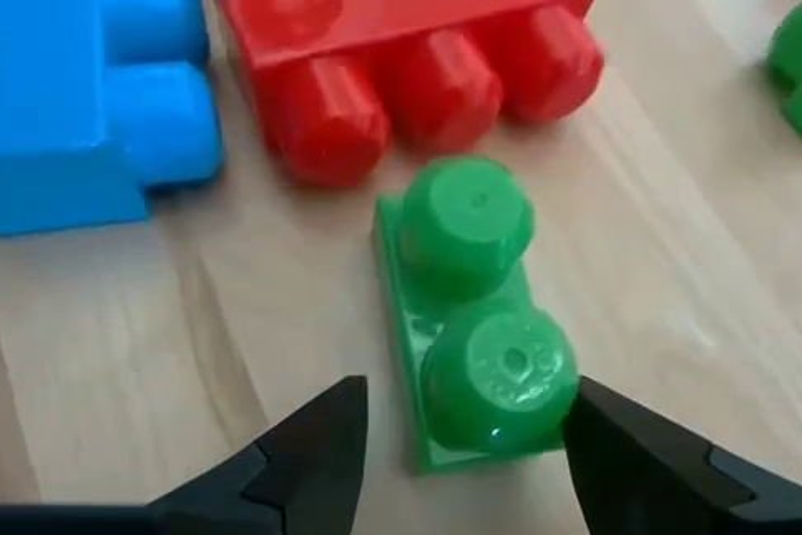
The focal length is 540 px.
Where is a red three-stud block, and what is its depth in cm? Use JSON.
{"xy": [356, 65], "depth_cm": 12.6}
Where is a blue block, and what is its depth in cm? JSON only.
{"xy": [53, 117], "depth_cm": 10.6}
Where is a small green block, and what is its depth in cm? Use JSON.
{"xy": [485, 358], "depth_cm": 9.1}
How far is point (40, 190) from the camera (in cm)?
11.3
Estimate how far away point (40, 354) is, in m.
0.120
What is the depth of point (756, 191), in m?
0.163
